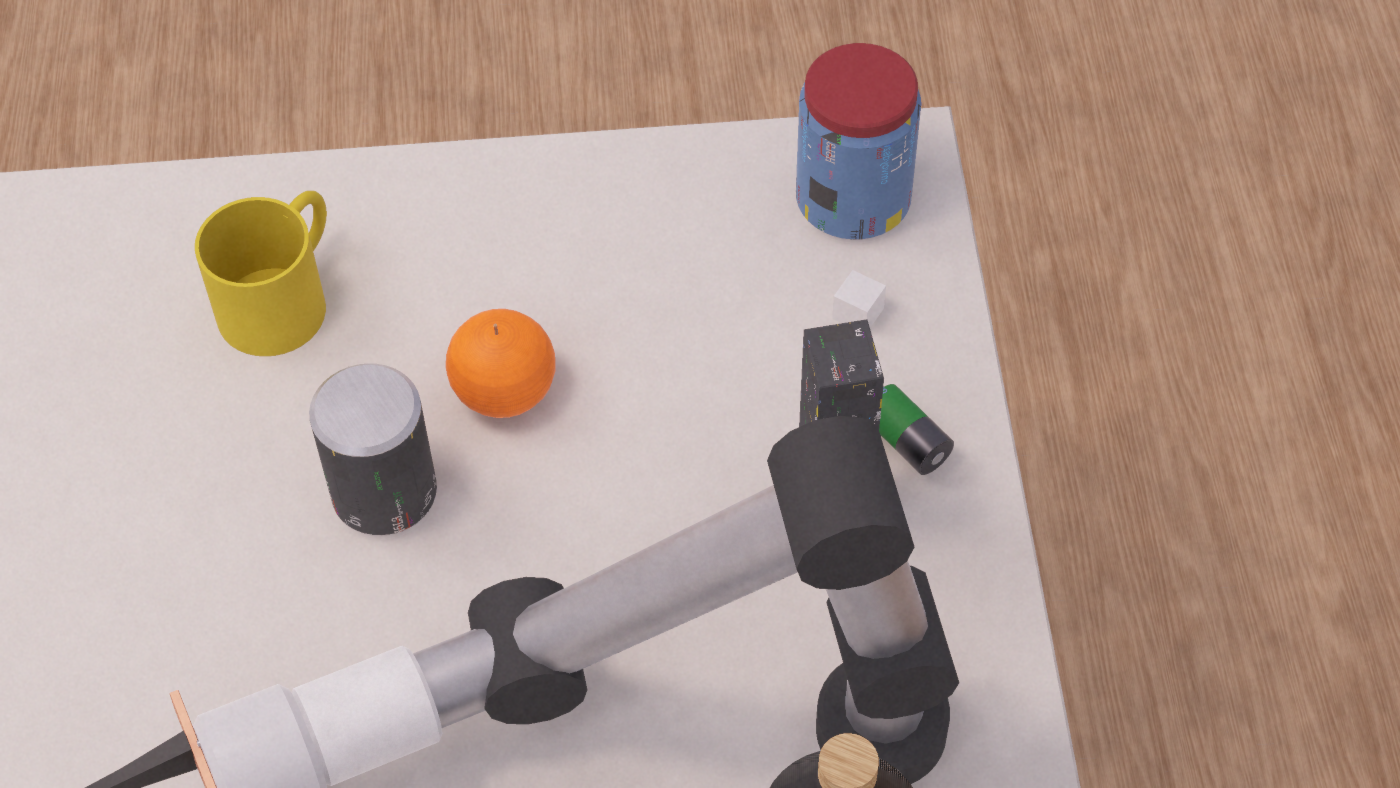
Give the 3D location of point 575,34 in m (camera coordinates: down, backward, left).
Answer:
(-0.449, -2.883, 0.155)

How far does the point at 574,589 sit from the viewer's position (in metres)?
1.40

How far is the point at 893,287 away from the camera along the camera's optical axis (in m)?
1.72

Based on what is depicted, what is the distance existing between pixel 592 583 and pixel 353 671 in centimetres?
16.5

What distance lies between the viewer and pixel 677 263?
1729mm

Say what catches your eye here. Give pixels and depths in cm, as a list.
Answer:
- can (374, 448): 151.0 cm
- battery (912, 432): 160.5 cm

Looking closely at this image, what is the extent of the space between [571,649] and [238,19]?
5.572ft

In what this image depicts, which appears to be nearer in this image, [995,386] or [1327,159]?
[995,386]

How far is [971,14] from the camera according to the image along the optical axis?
2.90 m

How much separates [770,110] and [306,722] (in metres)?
1.54

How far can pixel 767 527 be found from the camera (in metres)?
1.27

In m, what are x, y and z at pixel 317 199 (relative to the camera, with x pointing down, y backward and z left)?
(-0.142, -1.687, 0.279)

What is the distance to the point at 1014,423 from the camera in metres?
2.55

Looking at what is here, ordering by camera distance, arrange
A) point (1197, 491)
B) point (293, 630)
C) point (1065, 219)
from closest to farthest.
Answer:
1. point (293, 630)
2. point (1197, 491)
3. point (1065, 219)

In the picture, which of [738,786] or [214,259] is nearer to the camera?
[738,786]

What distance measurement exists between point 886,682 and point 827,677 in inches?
6.51

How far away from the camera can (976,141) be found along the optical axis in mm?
2778

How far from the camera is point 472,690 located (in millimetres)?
1436
